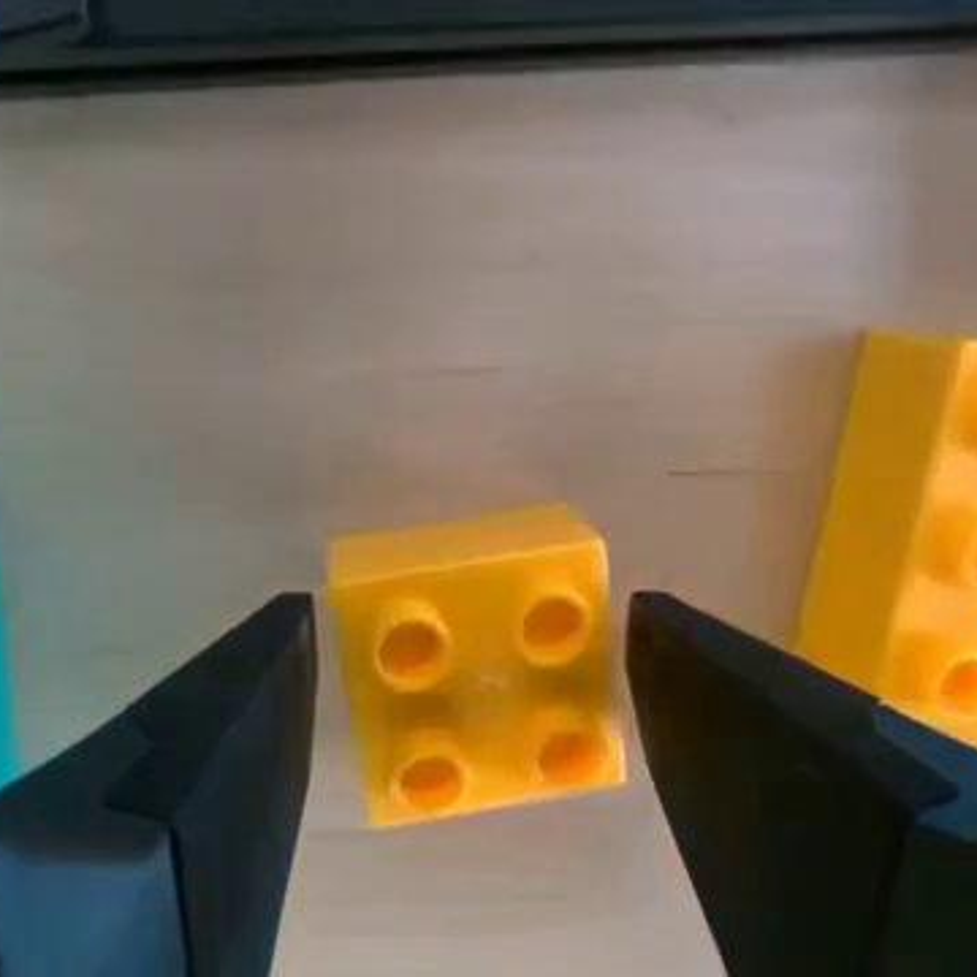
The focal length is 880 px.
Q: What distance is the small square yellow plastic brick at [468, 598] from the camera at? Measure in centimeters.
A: 9.9 centimeters
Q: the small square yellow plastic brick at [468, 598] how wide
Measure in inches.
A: 1.2 inches
